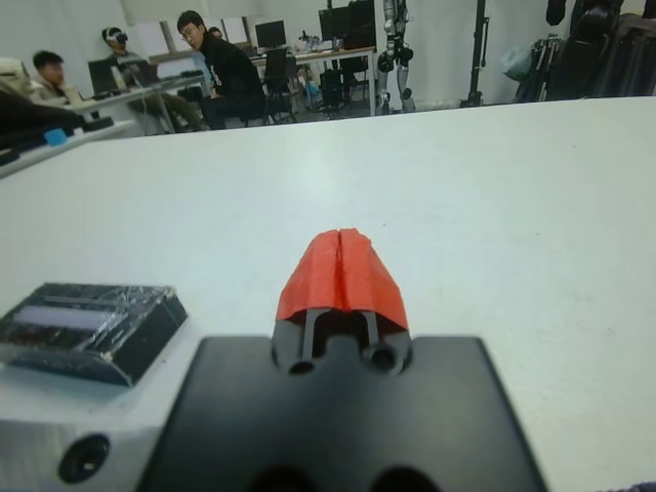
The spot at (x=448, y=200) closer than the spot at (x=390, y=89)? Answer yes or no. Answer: Yes.
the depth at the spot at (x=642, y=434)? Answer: 4.5 in.
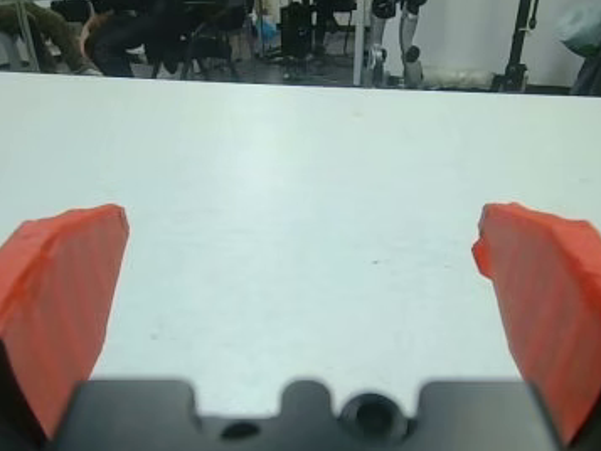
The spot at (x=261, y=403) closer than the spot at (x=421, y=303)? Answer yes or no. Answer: Yes.
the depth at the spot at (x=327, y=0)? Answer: 145.3 in.
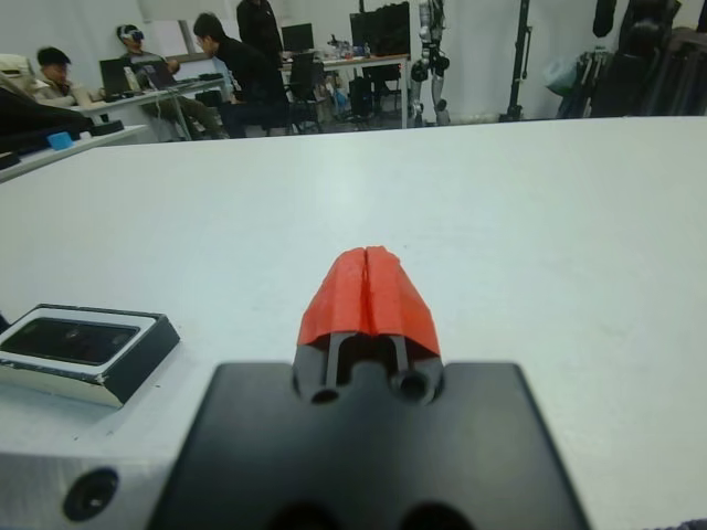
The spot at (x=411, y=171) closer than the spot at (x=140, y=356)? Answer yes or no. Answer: No.
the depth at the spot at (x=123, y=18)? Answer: 120.4 in.
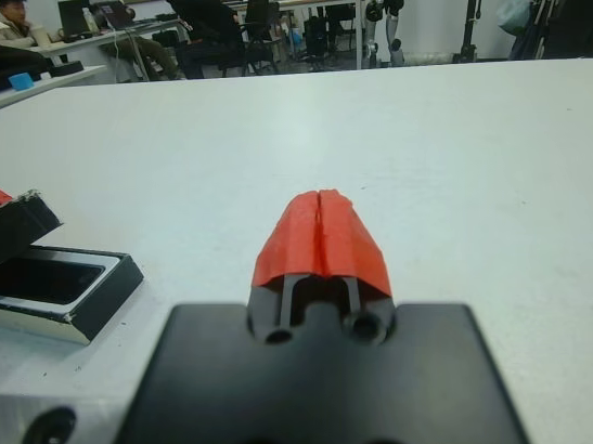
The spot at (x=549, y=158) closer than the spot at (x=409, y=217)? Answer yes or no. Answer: No.
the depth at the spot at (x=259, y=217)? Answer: 10.1 in.
